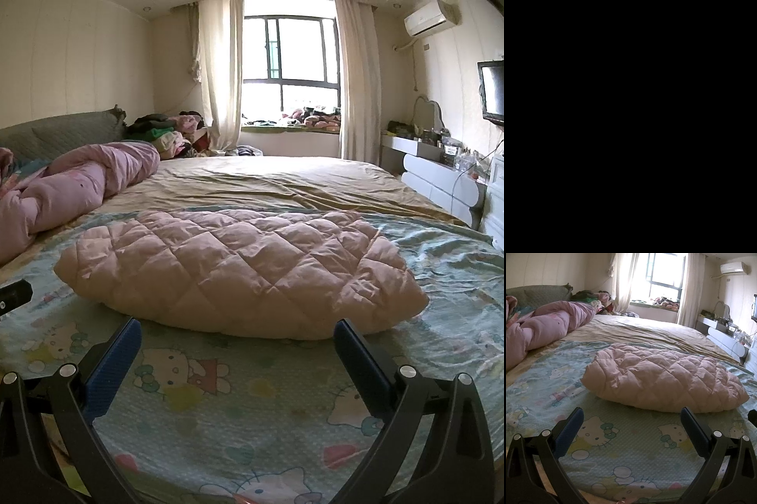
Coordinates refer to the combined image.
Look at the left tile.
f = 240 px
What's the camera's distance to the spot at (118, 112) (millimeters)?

The spot at (118, 112) sits about 1729 millimeters away.

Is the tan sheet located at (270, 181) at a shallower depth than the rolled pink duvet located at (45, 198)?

No

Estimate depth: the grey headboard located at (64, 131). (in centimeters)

Around 116.7 centimeters.

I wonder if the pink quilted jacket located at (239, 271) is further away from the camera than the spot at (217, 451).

Yes

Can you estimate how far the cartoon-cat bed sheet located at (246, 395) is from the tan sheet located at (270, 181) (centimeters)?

I'd say 89.5 centimeters.

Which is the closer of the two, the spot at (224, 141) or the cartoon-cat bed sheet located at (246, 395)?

The cartoon-cat bed sheet located at (246, 395) is nearer the lens.

